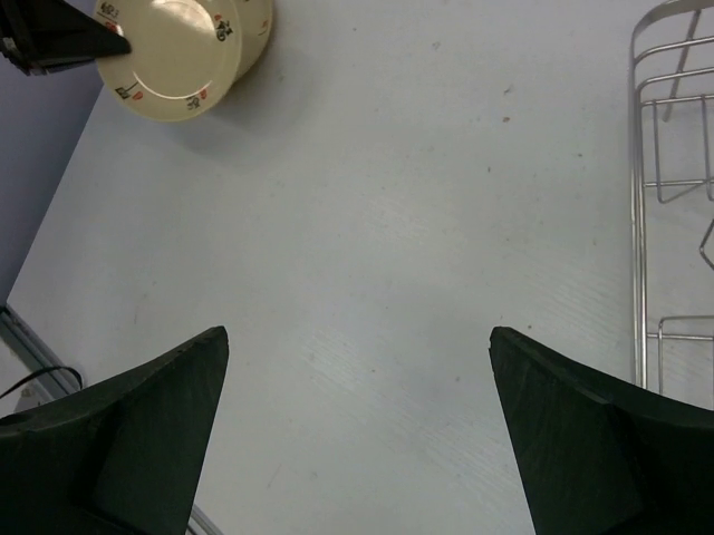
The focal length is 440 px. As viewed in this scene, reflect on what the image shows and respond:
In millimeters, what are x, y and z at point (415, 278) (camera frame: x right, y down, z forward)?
(48, 7, 397)

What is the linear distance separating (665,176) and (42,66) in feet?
1.760

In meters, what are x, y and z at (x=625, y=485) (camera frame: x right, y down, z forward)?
(0.045, 0.037, 0.074)

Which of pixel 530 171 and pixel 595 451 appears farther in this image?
pixel 530 171

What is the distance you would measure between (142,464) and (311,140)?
413 mm

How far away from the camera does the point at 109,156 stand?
1.960ft

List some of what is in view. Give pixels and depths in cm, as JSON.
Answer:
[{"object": "dish rack", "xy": [642, 223], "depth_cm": 32.8}, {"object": "white table", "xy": [369, 201], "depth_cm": 42.7}]

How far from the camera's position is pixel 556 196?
35.8cm

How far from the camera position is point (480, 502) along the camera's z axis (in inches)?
13.75

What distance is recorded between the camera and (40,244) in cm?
63.7

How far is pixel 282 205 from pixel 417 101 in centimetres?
17.3

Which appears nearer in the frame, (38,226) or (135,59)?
(135,59)

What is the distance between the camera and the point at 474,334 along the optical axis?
0.369 metres

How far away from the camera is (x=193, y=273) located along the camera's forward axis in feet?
1.660

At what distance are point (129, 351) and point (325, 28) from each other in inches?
17.40

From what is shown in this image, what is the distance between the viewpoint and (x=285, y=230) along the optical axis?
46.2 cm

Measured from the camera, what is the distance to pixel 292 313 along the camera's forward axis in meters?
0.444

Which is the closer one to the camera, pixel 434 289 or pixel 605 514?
pixel 605 514
